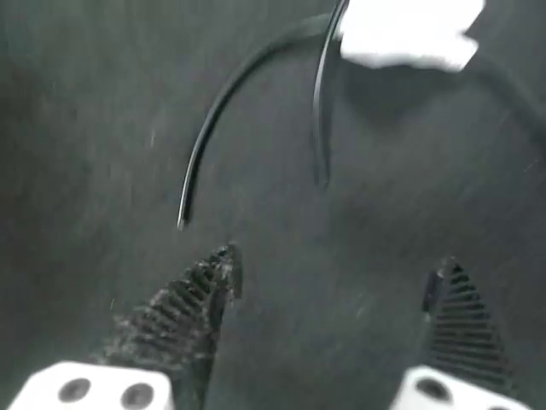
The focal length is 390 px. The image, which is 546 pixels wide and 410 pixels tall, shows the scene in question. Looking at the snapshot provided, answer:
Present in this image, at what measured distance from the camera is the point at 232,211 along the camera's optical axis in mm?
199

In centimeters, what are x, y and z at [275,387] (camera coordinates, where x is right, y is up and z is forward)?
(0.4, -10.4, 21.7)

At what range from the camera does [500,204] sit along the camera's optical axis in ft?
0.661

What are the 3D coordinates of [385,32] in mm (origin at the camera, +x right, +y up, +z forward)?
(49, 70, 163)

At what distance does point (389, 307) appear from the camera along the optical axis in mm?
210

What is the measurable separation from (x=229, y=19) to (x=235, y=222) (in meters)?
0.099

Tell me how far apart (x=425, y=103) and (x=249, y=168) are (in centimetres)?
9.3

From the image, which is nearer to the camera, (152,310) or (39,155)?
(152,310)

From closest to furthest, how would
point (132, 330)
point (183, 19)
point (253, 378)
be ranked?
point (132, 330) → point (183, 19) → point (253, 378)

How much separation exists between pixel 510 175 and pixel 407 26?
3.81 inches

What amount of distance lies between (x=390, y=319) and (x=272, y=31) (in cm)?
16.1

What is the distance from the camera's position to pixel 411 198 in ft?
0.656

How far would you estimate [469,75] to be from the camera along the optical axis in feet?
0.625

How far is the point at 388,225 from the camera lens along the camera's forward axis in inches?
7.96

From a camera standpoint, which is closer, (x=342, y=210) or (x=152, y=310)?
(x=152, y=310)

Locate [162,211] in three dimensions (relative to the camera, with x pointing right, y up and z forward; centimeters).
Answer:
(-5.4, -0.5, 19.9)

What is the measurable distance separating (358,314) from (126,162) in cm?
14.6

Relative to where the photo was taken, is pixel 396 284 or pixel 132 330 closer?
pixel 132 330

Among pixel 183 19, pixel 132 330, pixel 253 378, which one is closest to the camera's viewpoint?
pixel 132 330

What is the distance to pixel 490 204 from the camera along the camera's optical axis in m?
0.201

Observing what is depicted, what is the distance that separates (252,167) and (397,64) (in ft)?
0.285

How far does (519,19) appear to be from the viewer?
187 millimetres

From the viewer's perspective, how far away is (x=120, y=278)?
20.4cm
